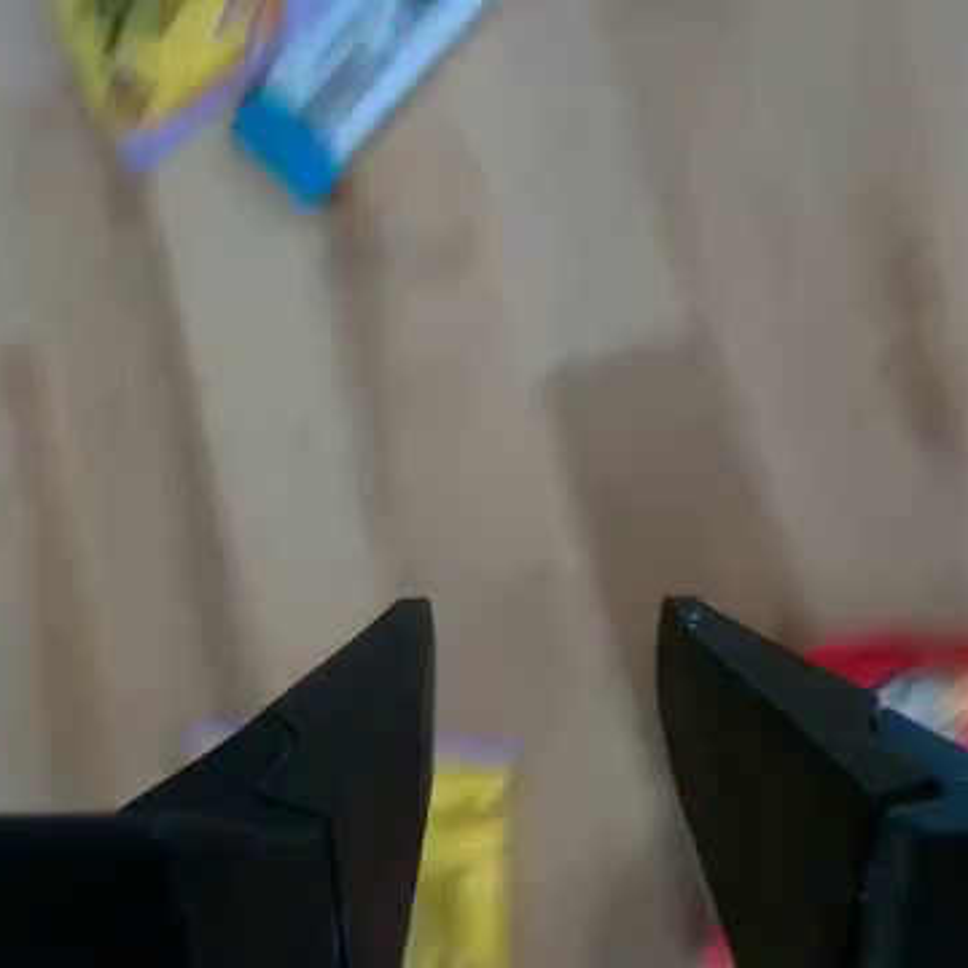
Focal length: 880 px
Compute the left/right, up/down and forward/back components of the move to the red packet @ (920,689), in the hand frame.
A. 3.2 inches left / 1.8 inches down / 2.2 inches forward
B. 3.2 inches left / 1.8 inches up / 2.2 inches forward
C. 3.2 inches right / 1.8 inches up / 2.2 inches forward
D. 3.2 inches right / 1.8 inches down / 2.2 inches forward
Answer: D
Compute the left/right, up/down and forward/back components of the move to the yellow packet @ (461,826), in the hand frame.
A. 0.6 inches left / 3.3 inches up / 2.4 inches forward
B. 0.6 inches left / 3.3 inches down / 2.4 inches forward
Answer: B
